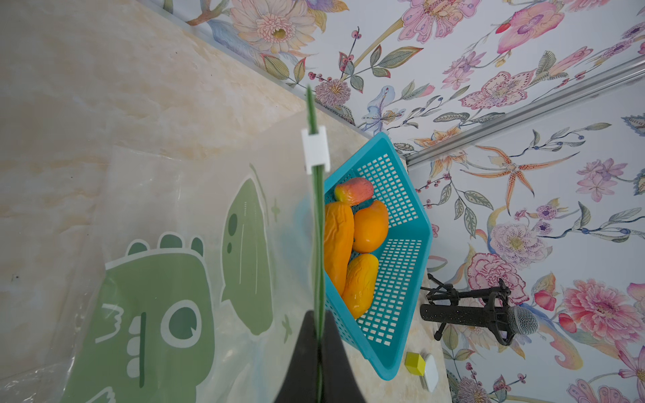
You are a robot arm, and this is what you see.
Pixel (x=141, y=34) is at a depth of 0.297 m.
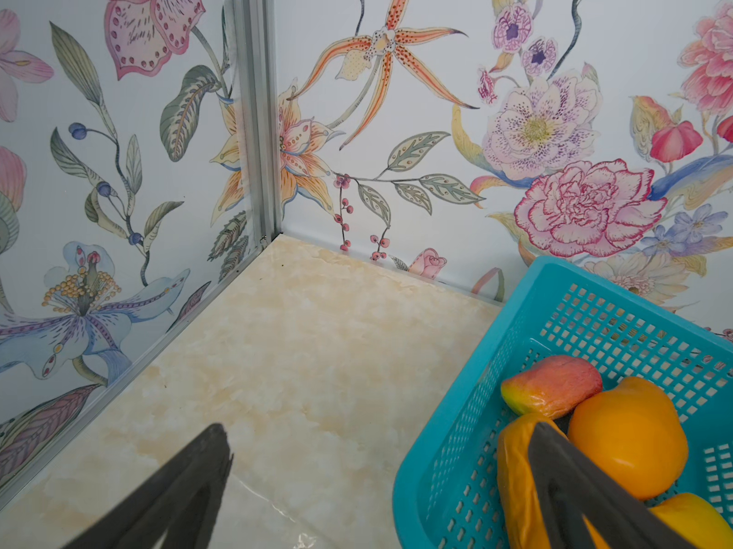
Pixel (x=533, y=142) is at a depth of 0.351 m.
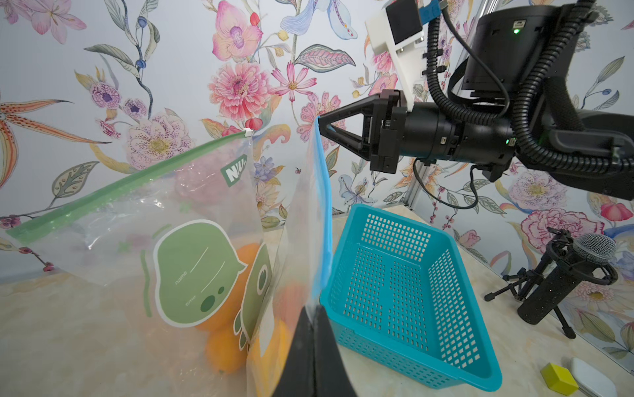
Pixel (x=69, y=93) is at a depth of 0.337 m.
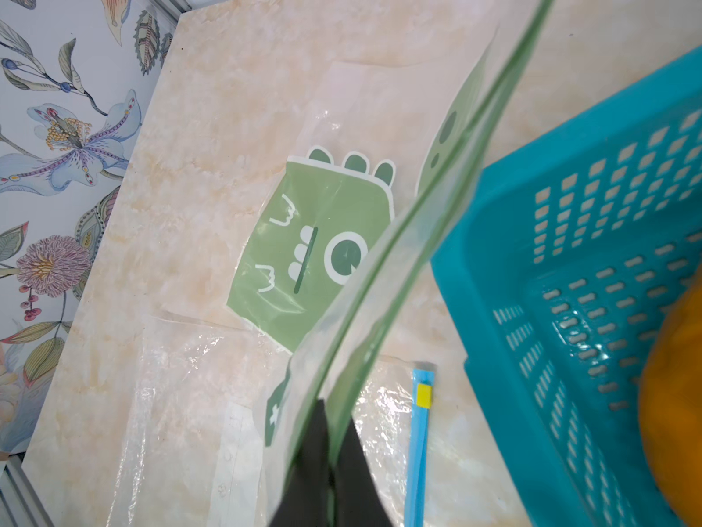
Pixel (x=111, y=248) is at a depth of 0.427 m.
